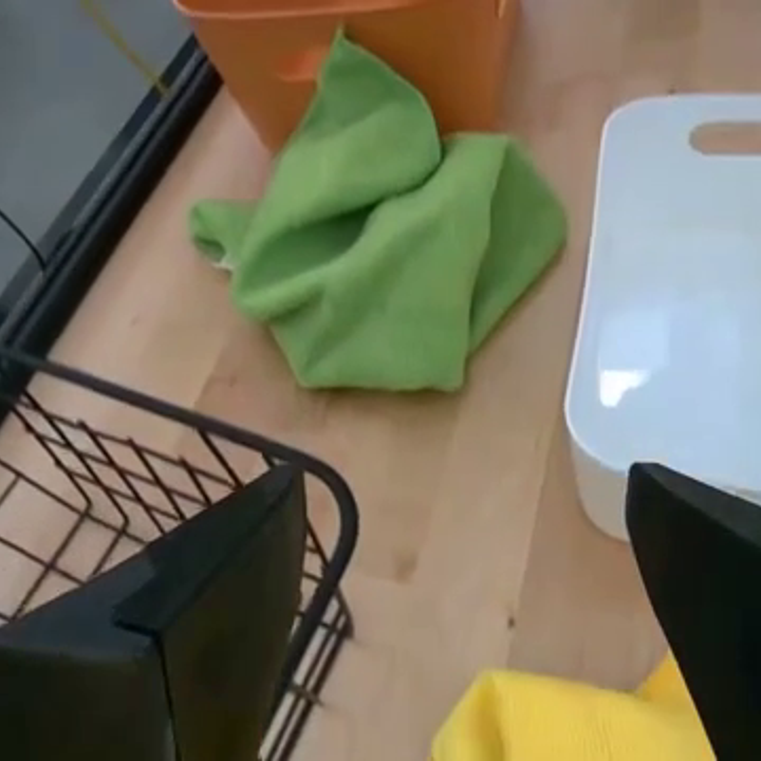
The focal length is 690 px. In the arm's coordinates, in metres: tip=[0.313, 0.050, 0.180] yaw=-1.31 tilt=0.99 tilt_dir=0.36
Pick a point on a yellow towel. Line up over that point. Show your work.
Yellow towel: pixel (527, 717)
Spot straight below the gripper: (505, 717)
Offset right in the image ≈ 0.008 m
Offset up in the image ≈ 0.000 m
Image right, in the arm's axes = (cos(yaw), sin(yaw)) = (cos(-1.31), sin(-1.31)) = (0.258, -0.966)
Image up, in the arm's axes = (-sin(yaw), cos(yaw)) = (0.966, 0.258)
Move = offset right × image right + offset up × image up = 0.008 × (0.258, -0.966) + 0.000 × (0.966, 0.258) = (0.002, -0.008) m
Goal = tip + move = (0.313, 0.050) + (0.002, -0.008) = (0.315, 0.042) m
Distance to move = √(0.002² + (-0.008)²) = 0.008 m
Already lined up (within 0.02 m)? 0.008 < 0.02, so yes
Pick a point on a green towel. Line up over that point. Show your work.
Green towel: pixel (400, 235)
Spot straight below the gripper: (505, 717)
Offset right in the image ≈ -0.031 m
Offset up in the image ≈ 0.208 m
Image right, in the arm's axes = (cos(yaw), sin(yaw)) = (cos(-1.31), sin(-1.31)) = (0.258, -0.966)
Image up, in the arm's axes = (-sin(yaw), cos(yaw)) = (0.966, 0.258)
Move = offset right × image right + offset up × image up = -0.031 × (0.258, -0.966) + 0.208 × (0.966, 0.258) = (0.193, 0.084) m
Goal = tip + move = (0.313, 0.050) + (0.193, 0.084) = (0.506, 0.134) m
Distance to move = √(0.193² + 0.084²) = 0.210 m
Already lined up (within 0.02 m)? 0.210 ≥ 0.02, so no
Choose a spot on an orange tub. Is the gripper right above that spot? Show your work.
Orange tub: pixel (442, 39)
Spot straight below the gripper: (505, 717)
Offset right in the image ≈ -0.003 m
Offset up in the image ≈ 0.311 m
Image right, in the arm's axes = (cos(yaw), sin(yaw)) = (cos(-1.31), sin(-1.31)) = (0.258, -0.966)
Image up, in the arm's axes = (-sin(yaw), cos(yaw)) = (0.966, 0.258)
Move = offset right × image right + offset up × image up = -0.003 × (0.258, -0.966) + 0.311 × (0.966, 0.258) = (0.300, 0.083) m
Goal = tip + move = (0.313, 0.050) + (0.300, 0.083) = (0.613, 0.133) m
Distance to move = √(0.300² + 0.083²) = 0.311 m
Lined up (within 0.02 m)? 0.311 ≥ 0.02, so no
